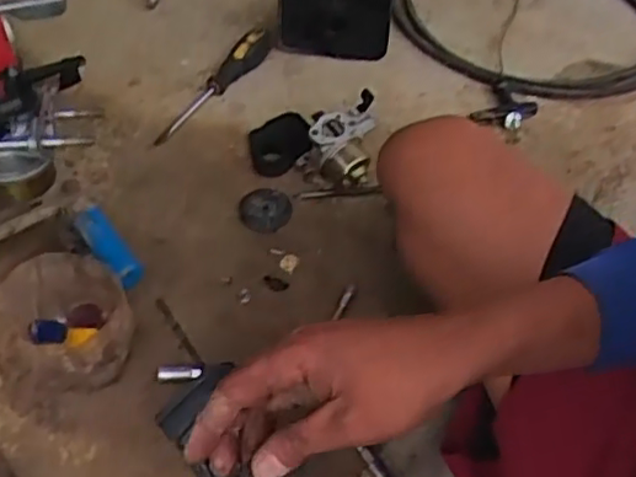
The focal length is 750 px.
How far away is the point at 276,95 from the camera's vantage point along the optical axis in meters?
0.906

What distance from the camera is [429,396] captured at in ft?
1.307

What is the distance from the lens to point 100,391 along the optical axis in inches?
25.24

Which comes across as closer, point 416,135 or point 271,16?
point 416,135

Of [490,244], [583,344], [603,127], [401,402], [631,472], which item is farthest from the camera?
[603,127]

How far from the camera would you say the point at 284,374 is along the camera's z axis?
1.333 feet

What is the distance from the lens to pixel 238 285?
729 millimetres

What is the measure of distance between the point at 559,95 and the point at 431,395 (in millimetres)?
646

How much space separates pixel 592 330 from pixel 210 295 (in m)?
0.379

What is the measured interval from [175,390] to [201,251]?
154 mm

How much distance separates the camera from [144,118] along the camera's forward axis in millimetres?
875

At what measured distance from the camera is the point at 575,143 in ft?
2.916

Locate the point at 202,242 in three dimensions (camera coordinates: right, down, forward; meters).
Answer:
(-0.117, 0.004, 0.757)

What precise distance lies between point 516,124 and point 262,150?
11.88 inches

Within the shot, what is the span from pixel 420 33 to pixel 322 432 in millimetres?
741

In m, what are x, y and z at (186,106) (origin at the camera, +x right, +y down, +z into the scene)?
(-0.157, -0.157, 0.890)

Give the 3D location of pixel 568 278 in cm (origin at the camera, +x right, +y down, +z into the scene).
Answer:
(15.4, 2.5, 46.3)

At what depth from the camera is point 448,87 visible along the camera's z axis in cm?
95.1

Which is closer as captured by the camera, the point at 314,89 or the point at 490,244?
the point at 490,244

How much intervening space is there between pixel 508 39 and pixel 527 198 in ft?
1.604

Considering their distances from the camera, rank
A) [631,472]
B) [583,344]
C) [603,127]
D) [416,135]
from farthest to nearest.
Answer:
[603,127] > [416,135] > [631,472] > [583,344]

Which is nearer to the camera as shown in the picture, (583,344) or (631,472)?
(583,344)

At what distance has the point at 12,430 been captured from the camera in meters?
0.616
